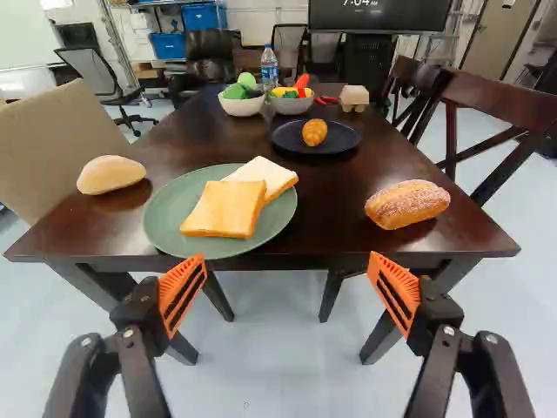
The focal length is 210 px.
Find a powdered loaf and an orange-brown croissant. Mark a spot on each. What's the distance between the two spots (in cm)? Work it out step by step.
Powdered loaf: pixel (407, 205), depth: about 30.0 cm
Orange-brown croissant: pixel (314, 132), depth: about 53.1 cm
Gap in the image plane: about 22.5 cm
Depth gap = 53.1 - 30.0 = 23.1 cm
Total distance = sqrt(gap in the image plane^2 + depth gap^2) = sqrt(22.5^2 + 23.1^2) = 32.2 cm
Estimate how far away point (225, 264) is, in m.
0.293
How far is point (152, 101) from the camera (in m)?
3.490
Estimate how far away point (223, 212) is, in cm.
30.8
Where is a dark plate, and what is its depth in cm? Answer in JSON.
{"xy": [288, 138], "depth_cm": 58.3}
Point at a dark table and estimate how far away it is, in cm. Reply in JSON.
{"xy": [335, 196], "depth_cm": 38.8}
